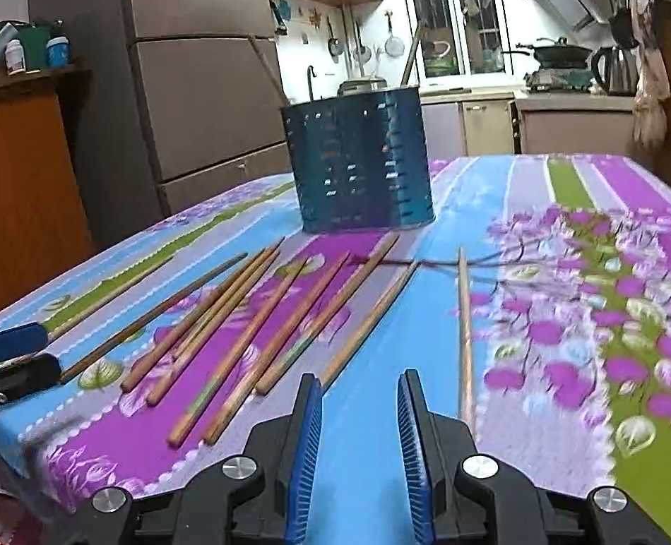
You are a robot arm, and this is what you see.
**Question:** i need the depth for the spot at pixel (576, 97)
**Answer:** About 130.1 centimeters.

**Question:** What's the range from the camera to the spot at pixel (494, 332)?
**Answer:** About 22.9 centimeters.

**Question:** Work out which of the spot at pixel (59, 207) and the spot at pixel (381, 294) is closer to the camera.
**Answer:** The spot at pixel (381, 294).

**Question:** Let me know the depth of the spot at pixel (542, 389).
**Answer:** About 17.8 centimeters.

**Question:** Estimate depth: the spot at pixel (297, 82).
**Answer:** About 258.6 centimeters.

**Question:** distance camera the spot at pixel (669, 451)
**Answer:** About 12.0 centimeters.

